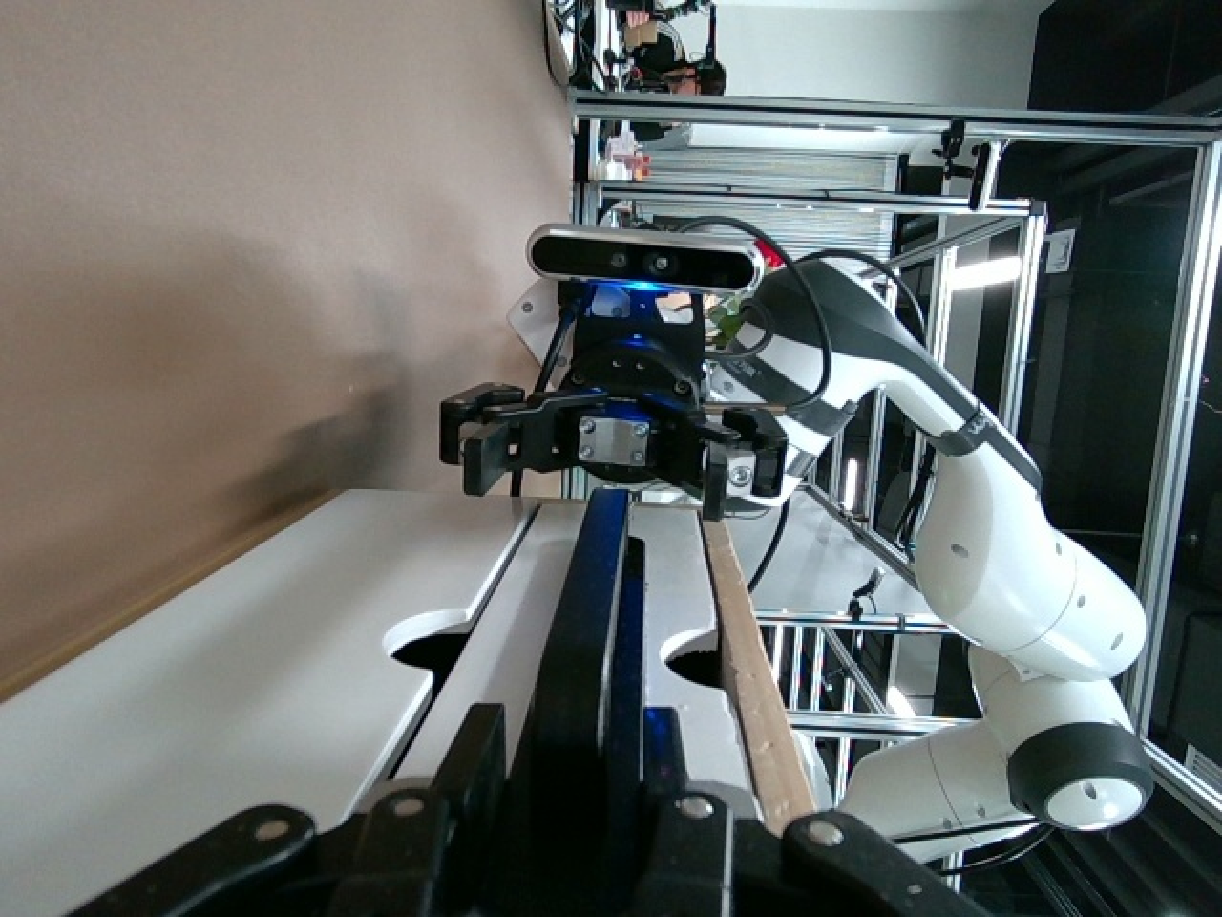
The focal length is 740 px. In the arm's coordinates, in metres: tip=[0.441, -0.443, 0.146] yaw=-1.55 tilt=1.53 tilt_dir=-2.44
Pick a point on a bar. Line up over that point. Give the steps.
Bar: at (583, 631)
Where the gripper would land: (570, 746)
Gap right in the image ~ 0.020 m
Gap up in the image ~ 0.018 m
Image right, in the arm's axes = (cos(yaw), sin(yaw)) = (cos(-1.55), sin(-1.55)) = (0.021, -1.000)
Image up, in the arm's axes = (-sin(yaw), cos(yaw)) = (1.000, 0.021)
Move = gap right * image right + gap up * image up = 0.020 * (0.021, -1.000) + 0.018 * (1.000, 0.021) = (0.018, -0.020) m
New position = tip + move = (0.441, -0.443) + (0.018, -0.020) = (0.459, -0.463) m
Length of the move = sqrt(0.018**2 + (-0.020)**2) = 0.027 m
Lined up before the move (within 0.02 m)? 0.027 >= 0.02, so no
